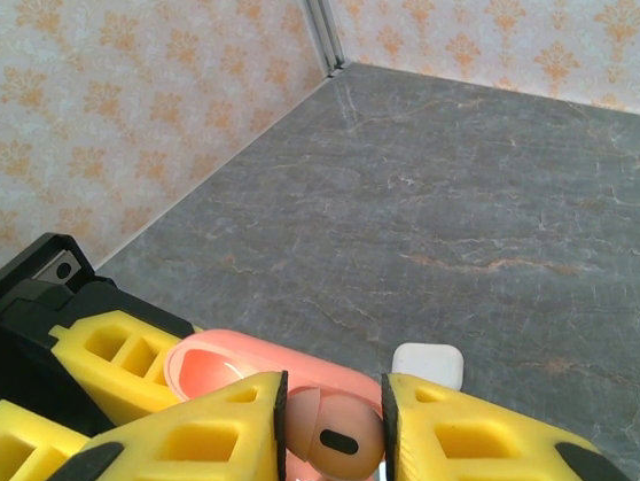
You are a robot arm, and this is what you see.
<question>Which of these two is further from the camera: the spot at pixel column 546, row 293, the spot at pixel column 279, row 131?</question>
<answer>The spot at pixel column 279, row 131 is deeper.</answer>
<question>How far away does the spot at pixel column 141, row 385 sit from the point where this was shot?</question>
<answer>About 12.8 cm.</answer>
<question>At what distance from the camera does the spot at pixel column 564, row 208 appear?</question>
<answer>Somewhere near 45.9 cm.</answer>
<question>From the camera's point of view, which is nearer: the spot at pixel column 129, row 346 or the spot at pixel column 555, row 8?</question>
<answer>Going with the spot at pixel column 129, row 346.</answer>
<question>How much distance separates the camera from the spot at pixel column 547, row 443?</question>
<answer>Looks like 6.2 cm.</answer>
<question>The spot at pixel column 546, row 293 and the spot at pixel column 564, row 208: distance?</question>
<answer>I get 11.0 cm.</answer>
<question>How far is the spot at pixel column 547, row 443 located from the spot at pixel column 141, row 385?</question>
<answer>Just about 10.6 cm.</answer>
